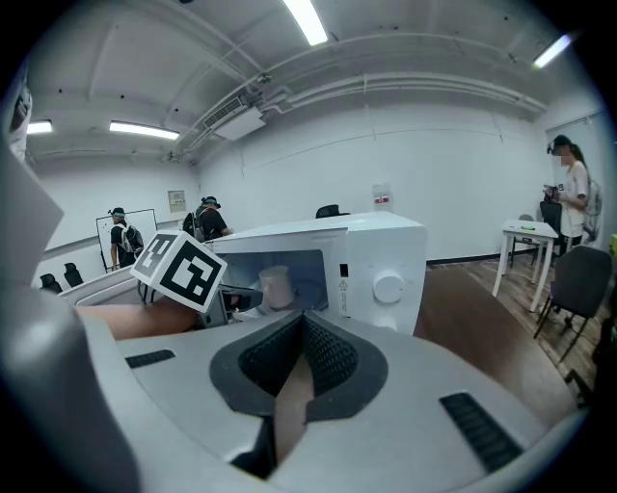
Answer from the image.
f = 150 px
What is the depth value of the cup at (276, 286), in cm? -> Roughly 33.8 cm.
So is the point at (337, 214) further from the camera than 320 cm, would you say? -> nope
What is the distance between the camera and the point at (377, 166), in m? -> It's about 1.932 m away.
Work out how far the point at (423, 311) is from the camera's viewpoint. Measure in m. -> It's roughly 0.313 m from the lens.
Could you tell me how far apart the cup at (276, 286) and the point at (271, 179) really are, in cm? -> Somewhere around 272.0 cm.
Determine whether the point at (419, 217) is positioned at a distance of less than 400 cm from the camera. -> yep
